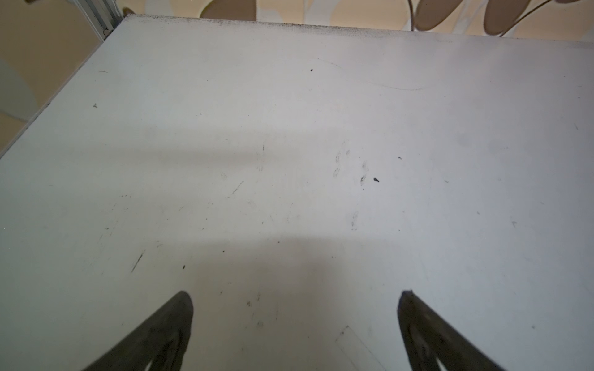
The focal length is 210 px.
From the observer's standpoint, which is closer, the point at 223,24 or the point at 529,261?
the point at 529,261

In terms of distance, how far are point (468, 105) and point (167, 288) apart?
0.354 meters

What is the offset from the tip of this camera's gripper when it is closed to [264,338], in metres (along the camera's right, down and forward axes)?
(-0.019, 0.037, 0.032)

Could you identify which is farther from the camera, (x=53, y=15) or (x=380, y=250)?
(x=53, y=15)

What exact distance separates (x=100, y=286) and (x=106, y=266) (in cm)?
1.2

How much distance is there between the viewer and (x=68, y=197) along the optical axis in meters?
0.165

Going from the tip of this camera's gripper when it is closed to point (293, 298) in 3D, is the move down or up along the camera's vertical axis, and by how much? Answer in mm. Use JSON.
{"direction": "down", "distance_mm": 20}

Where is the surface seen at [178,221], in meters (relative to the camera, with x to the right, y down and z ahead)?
(-0.092, 0.026, 0.160)

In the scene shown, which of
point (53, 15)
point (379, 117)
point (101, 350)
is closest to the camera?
point (101, 350)

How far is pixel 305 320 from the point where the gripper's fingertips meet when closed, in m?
0.049

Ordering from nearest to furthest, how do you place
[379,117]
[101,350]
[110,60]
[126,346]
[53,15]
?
1. [126,346]
2. [101,350]
3. [379,117]
4. [110,60]
5. [53,15]

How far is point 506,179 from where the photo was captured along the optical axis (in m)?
0.198

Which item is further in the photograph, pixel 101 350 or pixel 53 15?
pixel 53 15

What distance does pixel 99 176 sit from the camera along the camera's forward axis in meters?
0.176

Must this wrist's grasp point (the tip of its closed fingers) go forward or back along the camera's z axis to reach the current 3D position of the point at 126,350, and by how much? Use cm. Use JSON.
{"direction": "back", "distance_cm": 3.2}

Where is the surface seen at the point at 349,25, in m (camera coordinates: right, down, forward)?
(0.091, -0.261, 0.361)

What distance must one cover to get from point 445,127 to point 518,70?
0.196 m

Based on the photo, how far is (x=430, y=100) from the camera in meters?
0.253

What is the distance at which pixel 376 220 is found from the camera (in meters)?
0.169

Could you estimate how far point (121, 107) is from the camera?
8.63 inches

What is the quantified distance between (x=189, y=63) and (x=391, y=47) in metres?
0.289

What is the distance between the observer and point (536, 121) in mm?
245

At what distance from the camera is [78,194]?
16.7cm

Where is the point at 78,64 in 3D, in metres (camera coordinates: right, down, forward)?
(-0.334, -0.172, 0.316)

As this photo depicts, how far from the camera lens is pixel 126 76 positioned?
24.6cm

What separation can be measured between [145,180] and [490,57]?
0.482 meters

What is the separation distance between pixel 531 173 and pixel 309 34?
1.051 ft
